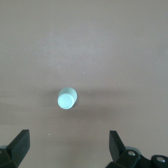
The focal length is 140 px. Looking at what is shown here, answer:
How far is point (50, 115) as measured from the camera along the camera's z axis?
21.70 inches

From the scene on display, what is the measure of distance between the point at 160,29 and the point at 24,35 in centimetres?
51.9

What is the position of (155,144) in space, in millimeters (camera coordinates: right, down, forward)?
(307, 258, 582)

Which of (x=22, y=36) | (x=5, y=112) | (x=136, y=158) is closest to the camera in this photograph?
(x=136, y=158)

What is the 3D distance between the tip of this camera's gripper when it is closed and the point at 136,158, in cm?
8.4

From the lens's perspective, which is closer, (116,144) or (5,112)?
(116,144)

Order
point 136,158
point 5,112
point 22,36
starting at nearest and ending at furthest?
point 136,158
point 22,36
point 5,112

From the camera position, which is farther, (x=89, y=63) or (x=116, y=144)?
(x=89, y=63)

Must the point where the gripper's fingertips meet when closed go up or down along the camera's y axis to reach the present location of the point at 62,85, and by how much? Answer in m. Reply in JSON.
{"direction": "up", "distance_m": 0.056}

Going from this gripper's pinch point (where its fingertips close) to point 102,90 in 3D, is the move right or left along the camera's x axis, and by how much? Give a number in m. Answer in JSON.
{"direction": "right", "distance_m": 0.090}

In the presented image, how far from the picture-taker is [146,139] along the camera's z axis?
22.75 inches

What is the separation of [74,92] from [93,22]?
276mm

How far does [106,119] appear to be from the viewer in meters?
0.561

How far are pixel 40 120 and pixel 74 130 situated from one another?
0.148 metres

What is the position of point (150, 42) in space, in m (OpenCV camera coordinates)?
(0.256, -0.162, 0.528)

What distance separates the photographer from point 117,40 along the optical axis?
52.4 cm

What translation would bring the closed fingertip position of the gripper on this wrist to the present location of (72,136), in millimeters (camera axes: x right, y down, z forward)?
(-34, 161, 402)

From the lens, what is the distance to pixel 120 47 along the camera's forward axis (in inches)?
20.76

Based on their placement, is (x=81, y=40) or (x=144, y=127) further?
(x=144, y=127)

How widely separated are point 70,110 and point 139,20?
43.8 centimetres

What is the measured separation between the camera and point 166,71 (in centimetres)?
54.5

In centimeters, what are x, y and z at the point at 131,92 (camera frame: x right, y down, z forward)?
(19.2, 3.6, 55.1)

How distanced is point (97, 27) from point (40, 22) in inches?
8.58

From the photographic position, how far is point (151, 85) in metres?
0.550

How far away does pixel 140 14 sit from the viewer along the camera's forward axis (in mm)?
515

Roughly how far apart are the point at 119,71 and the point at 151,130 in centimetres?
28.7

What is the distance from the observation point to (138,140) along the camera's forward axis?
1.893 ft
